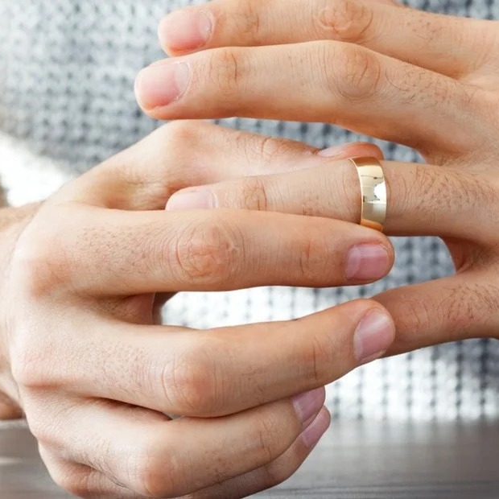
the point at x=388, y=20 distance from viewpoint (inches)	17.7
depth to the gold band ring at x=372, y=192 (inches)	15.9
Distance (the point at x=90, y=363, the gold band ring at x=372, y=192) (inches)	3.7
Distance (the point at x=455, y=187, the point at x=463, y=146) (inches)	0.9
